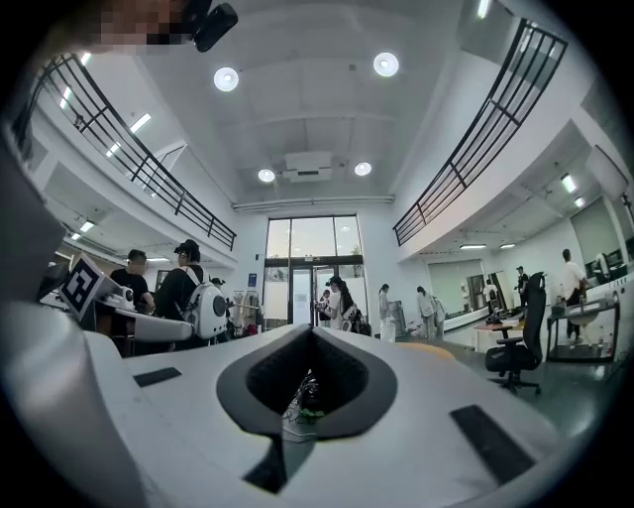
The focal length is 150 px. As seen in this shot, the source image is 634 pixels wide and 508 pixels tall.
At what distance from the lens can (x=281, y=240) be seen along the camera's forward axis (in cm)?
510.0

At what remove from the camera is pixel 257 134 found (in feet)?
11.252

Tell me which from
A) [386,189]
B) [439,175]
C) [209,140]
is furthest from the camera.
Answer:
[386,189]

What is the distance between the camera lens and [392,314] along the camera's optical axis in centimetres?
383.2

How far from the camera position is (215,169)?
3666 millimetres

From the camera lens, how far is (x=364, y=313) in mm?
4212

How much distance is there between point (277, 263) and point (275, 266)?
117mm

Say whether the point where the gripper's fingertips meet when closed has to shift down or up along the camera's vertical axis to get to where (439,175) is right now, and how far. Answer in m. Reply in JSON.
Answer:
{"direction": "up", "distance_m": 1.671}

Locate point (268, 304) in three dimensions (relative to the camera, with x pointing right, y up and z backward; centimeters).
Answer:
(-141.6, -158.2, -447.4)

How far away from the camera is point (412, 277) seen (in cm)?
418.3

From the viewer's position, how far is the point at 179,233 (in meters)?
2.589

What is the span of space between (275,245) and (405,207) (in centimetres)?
434.5

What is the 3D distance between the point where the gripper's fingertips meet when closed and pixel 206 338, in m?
1.383

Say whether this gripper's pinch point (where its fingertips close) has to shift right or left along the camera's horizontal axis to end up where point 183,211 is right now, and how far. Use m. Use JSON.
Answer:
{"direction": "left", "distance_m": 2.967}

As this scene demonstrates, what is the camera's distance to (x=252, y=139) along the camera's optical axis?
3537 mm

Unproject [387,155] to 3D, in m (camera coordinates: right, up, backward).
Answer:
(2.386, 3.184, -4.023)

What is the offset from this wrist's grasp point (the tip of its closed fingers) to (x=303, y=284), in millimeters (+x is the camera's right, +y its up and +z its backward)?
(-314, -894, -4486)

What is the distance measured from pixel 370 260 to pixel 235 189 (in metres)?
5.275

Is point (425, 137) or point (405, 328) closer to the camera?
point (425, 137)

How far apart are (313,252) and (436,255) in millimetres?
4316

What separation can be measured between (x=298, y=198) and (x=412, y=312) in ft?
16.547

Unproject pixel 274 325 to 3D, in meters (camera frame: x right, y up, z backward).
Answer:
(-1.199, -2.214, -4.260)

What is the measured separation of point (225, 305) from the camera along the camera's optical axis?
3.759 ft

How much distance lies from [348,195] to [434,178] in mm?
2885

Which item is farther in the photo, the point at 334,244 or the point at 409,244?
the point at 334,244

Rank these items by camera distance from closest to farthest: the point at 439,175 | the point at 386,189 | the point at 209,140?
the point at 439,175 < the point at 209,140 < the point at 386,189

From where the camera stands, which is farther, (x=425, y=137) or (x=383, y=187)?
(x=383, y=187)
